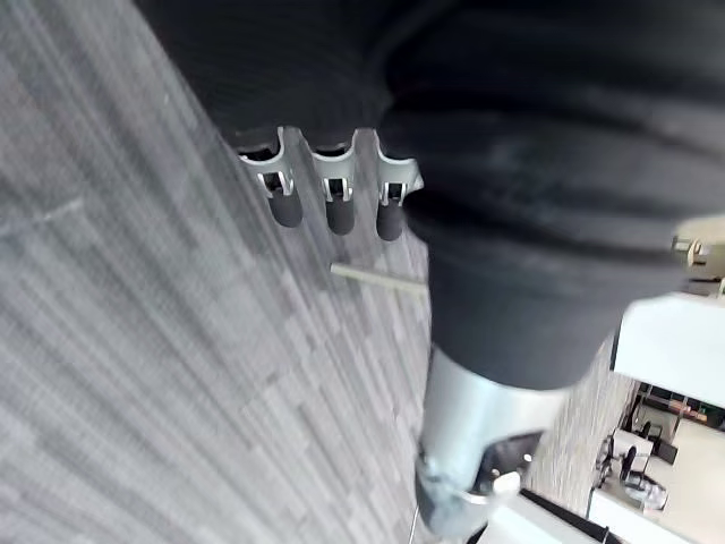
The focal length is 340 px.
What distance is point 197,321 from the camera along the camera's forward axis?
64.9cm

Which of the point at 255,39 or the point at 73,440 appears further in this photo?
the point at 73,440

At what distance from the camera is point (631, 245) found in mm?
84

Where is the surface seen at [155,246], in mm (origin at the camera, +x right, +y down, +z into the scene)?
(-360, -61, 572)

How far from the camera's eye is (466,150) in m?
0.086

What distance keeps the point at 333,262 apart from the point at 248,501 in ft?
2.010

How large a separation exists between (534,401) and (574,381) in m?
0.010

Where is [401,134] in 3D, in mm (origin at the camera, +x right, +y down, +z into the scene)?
(8, -42, 97)

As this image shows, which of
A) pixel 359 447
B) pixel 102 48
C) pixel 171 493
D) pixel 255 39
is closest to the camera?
pixel 255 39

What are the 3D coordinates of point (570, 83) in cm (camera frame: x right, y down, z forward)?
(4.3, -4.3, 7.4)

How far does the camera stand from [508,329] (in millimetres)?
69

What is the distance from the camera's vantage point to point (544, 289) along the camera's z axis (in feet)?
0.206

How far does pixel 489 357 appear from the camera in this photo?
0.073m

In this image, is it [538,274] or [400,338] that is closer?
[538,274]

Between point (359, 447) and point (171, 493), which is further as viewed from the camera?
point (359, 447)

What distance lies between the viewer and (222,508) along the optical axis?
2.577 feet

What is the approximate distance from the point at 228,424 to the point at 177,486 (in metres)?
0.144

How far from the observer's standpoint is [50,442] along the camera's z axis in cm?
53.4

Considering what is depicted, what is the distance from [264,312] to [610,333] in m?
0.727

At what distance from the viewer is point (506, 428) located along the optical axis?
0.081 m

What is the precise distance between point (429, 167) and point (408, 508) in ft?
5.260

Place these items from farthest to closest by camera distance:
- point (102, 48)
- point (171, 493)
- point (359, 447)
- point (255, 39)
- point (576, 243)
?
point (359, 447)
point (171, 493)
point (102, 48)
point (255, 39)
point (576, 243)

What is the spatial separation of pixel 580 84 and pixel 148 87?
0.634 metres
